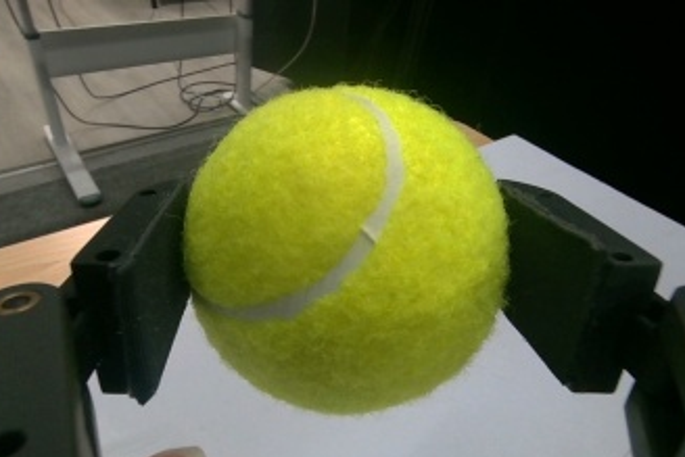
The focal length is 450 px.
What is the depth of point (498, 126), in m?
1.44
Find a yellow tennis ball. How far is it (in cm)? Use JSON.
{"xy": [347, 245], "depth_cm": 7.9}
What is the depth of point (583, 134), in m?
1.16
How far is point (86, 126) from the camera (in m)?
1.81
